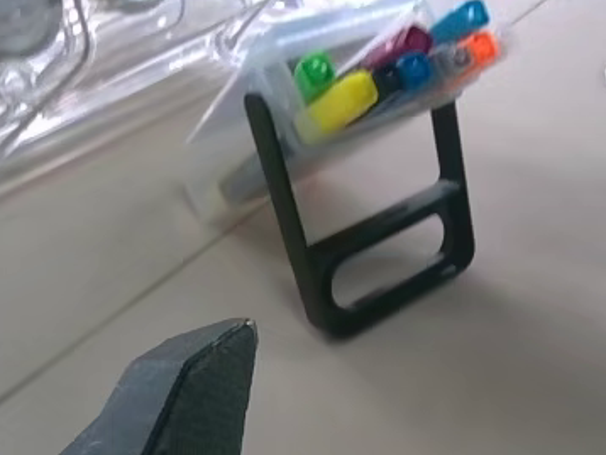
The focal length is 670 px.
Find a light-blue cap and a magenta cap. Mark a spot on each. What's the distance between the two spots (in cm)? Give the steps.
Light-blue cap: at (461, 21), depth ≈ 20.4 cm
Magenta cap: at (405, 48), depth ≈ 20.4 cm
Offset in the image plane ≈ 1.9 cm
Depth offset = 20.4 − 20.4 = 0.0 cm
Distance = √(offset in the image plane² + depth offset²) = √(1.9² + 0.0²) = 1.9 cm
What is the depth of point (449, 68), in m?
0.208
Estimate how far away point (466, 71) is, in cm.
21.2
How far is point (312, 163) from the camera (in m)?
0.234
